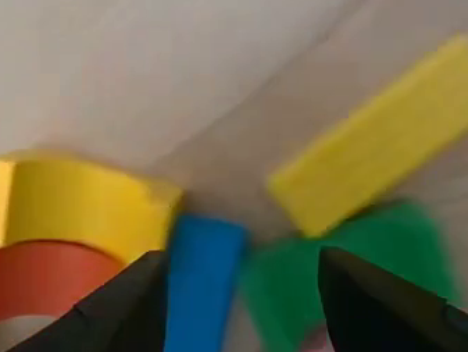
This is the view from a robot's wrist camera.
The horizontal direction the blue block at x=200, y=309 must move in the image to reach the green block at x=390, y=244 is right.
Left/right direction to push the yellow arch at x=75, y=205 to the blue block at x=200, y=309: right.
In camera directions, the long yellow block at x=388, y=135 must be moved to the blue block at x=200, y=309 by 5.6 cm left, 5.7 cm down and 2.1 cm forward.
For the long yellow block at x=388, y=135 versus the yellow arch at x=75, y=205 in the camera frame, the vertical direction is up.
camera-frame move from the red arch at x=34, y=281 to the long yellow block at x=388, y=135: 11.5 cm right, 4.9 cm up and 2.4 cm back
